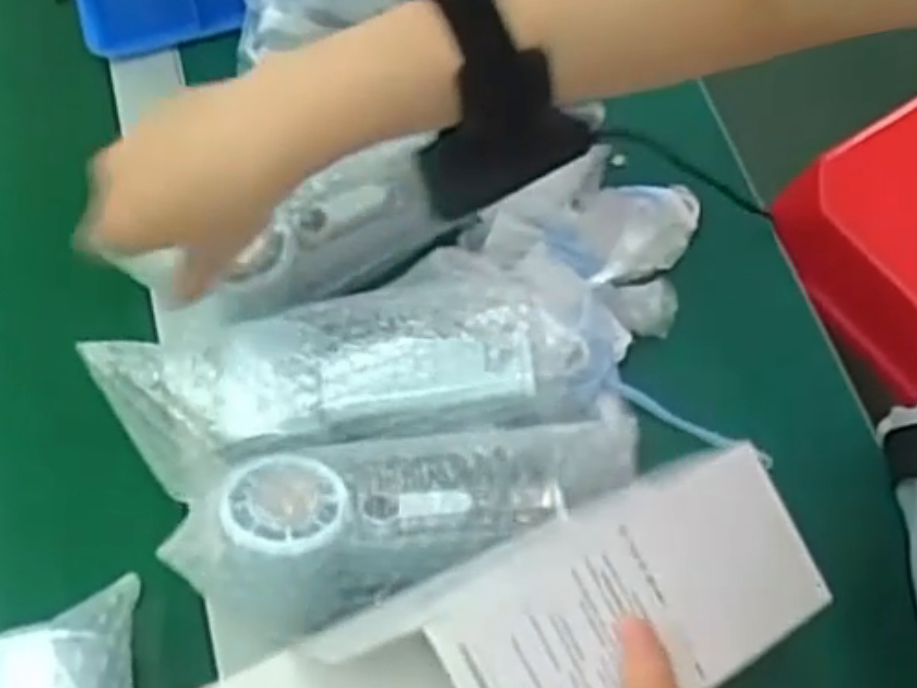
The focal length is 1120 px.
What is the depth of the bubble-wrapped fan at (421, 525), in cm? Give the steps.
Edge pixels: (192, 588), (614, 401)
Actual size ≈ 20.2 cm
Size in the image = √((614 - 192)² + (588 - 401)²) = 462 px
Distance from the camera = focal length × actual size / size in the image = 1120 × 20.2 / 462 = 49.0 cm
